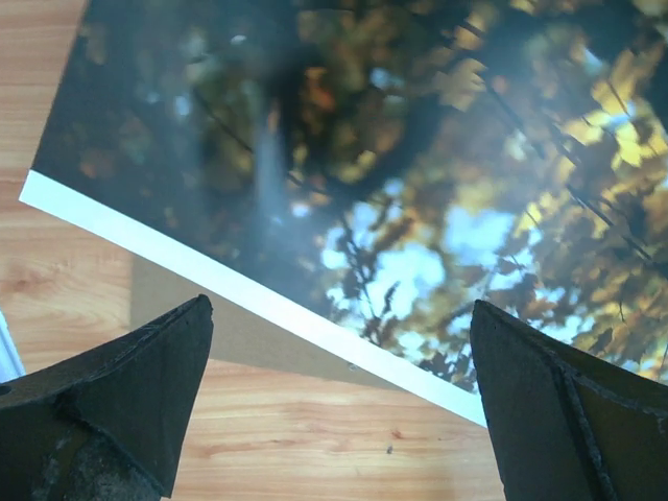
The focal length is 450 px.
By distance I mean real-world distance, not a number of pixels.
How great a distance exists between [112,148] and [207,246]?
6.0cm

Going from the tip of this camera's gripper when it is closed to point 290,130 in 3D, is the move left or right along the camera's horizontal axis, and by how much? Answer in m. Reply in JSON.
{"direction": "left", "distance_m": 0.021}

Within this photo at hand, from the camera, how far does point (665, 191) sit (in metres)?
0.207

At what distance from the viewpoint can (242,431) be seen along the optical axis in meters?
0.282

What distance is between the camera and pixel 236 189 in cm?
20.9

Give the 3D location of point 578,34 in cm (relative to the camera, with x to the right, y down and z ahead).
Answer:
(9.9, -8.8, 18.0)

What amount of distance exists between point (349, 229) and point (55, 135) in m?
0.136

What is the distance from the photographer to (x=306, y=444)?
286mm

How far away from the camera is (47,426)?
6.6 centimetres

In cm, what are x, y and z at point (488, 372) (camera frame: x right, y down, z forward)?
(4.5, 3.5, 12.8)

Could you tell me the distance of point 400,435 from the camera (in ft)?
0.927

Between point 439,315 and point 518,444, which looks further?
point 439,315

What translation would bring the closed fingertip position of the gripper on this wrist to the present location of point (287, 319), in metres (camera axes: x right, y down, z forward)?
(-0.026, 0.018, 0.090)

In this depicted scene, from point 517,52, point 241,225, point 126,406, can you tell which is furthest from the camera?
point 241,225

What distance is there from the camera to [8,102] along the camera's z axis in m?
0.198

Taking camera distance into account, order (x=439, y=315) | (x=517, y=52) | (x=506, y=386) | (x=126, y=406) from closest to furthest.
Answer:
(x=126, y=406) < (x=506, y=386) < (x=517, y=52) < (x=439, y=315)

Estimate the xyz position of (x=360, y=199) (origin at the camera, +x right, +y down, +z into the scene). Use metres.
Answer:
(0.012, -0.024, 0.211)

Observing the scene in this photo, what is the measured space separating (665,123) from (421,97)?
109 mm

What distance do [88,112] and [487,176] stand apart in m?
0.178

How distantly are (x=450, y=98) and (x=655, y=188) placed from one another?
108mm

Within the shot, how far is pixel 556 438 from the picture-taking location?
8.8 cm

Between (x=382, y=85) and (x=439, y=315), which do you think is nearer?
(x=382, y=85)

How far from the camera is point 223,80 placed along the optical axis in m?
0.189

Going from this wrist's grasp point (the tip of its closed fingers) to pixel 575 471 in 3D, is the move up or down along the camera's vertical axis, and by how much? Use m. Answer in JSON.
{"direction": "down", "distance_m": 0.022}

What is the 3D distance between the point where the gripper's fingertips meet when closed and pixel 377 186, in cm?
7.8

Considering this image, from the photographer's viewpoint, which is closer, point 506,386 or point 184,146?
point 506,386

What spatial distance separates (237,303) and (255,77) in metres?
0.111
